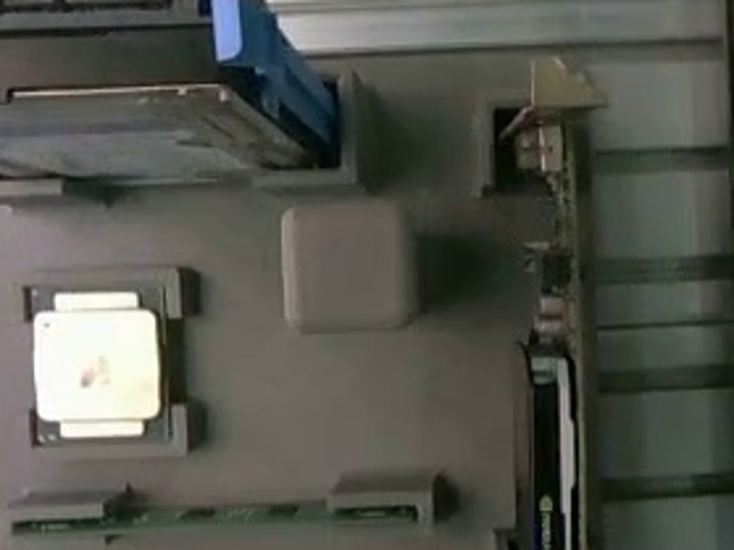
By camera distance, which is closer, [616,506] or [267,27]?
[267,27]

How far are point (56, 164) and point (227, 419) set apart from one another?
0.110m

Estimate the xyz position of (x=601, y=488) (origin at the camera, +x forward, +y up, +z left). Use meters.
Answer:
(0.368, -0.078, -0.085)

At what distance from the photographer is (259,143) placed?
29.6 centimetres

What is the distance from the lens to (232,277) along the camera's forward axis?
0.381m

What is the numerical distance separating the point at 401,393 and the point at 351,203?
15.1 centimetres

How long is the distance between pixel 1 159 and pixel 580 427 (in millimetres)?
182

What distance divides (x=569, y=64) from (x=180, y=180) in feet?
0.468

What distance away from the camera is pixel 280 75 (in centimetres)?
25.9

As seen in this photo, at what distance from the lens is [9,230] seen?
1.282 feet

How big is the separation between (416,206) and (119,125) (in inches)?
5.27

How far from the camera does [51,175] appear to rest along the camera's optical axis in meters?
0.349

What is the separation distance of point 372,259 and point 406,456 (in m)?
0.157

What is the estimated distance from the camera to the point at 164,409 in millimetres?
371

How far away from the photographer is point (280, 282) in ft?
1.244

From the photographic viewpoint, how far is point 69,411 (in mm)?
371

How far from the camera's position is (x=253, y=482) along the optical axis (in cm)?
38.0

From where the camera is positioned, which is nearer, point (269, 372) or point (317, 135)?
point (317, 135)

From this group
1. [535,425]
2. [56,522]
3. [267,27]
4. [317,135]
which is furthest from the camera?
[56,522]

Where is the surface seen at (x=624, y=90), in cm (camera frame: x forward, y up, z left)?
(36.9, 6.7, -9.3)

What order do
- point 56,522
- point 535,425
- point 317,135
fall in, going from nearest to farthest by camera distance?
point 535,425 < point 317,135 < point 56,522

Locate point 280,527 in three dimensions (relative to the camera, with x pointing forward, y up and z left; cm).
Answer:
(35.1, -8.5, 2.8)
